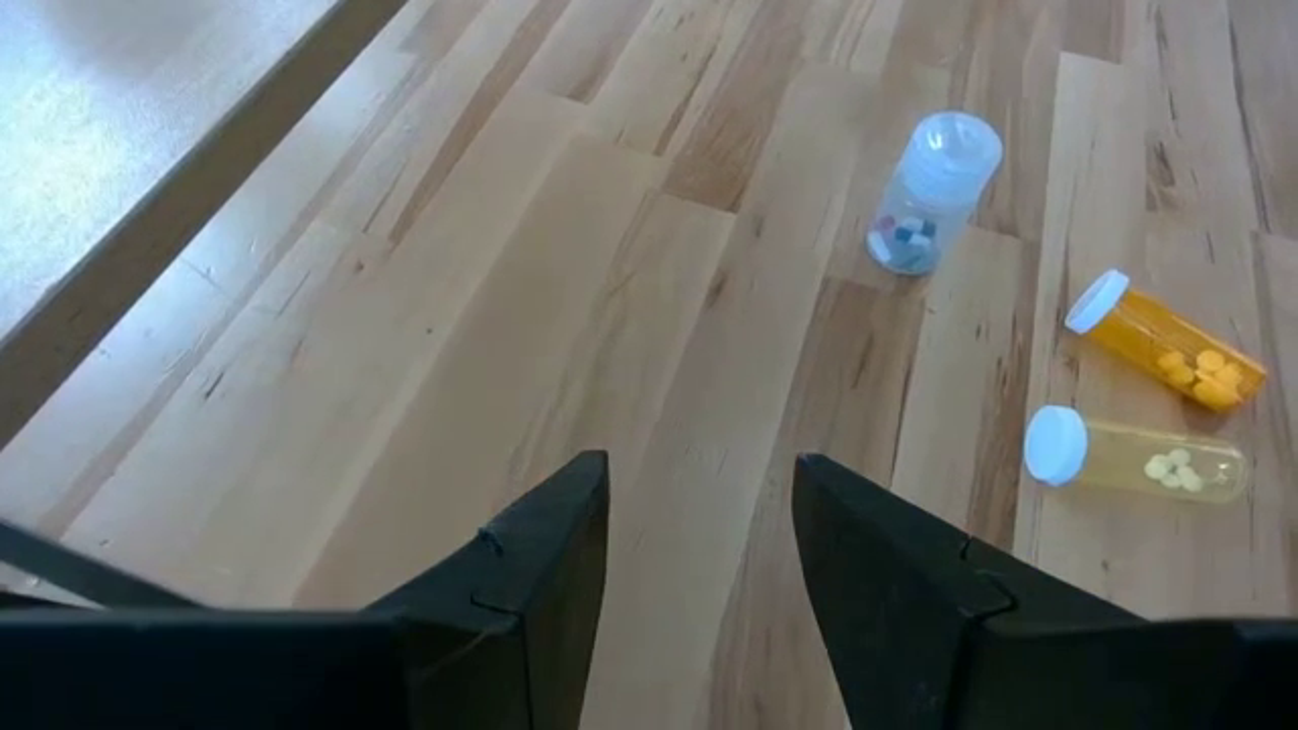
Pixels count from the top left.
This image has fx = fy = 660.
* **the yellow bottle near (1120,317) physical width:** 2 centimeters
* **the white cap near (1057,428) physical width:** 2 centimeters
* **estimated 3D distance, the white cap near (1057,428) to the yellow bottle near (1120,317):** 6 centimeters
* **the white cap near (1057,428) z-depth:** 23 centimeters
